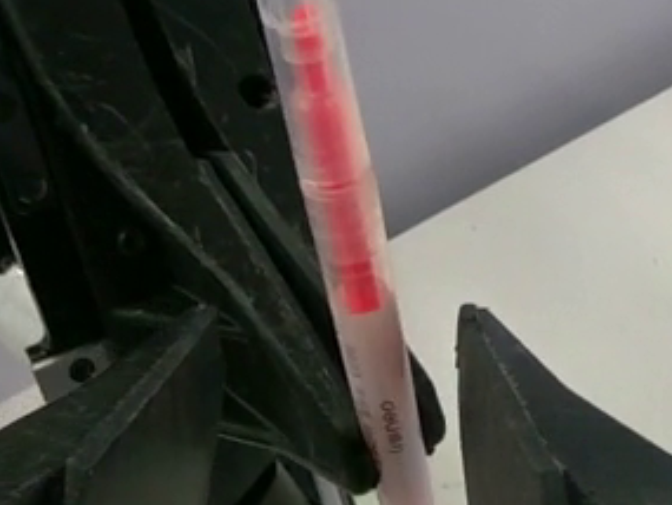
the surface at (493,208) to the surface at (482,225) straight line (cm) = 2.1
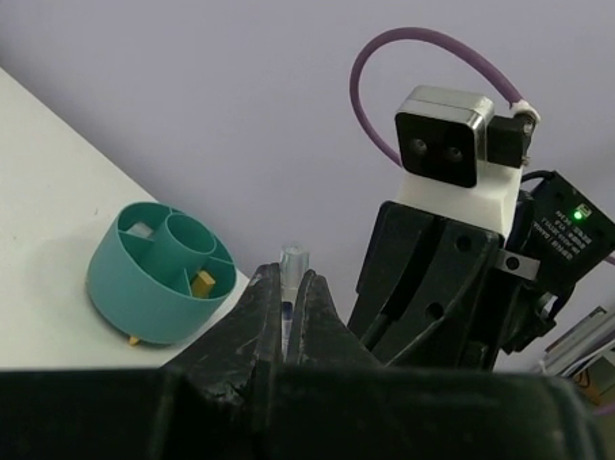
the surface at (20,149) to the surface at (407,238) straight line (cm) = 62.3
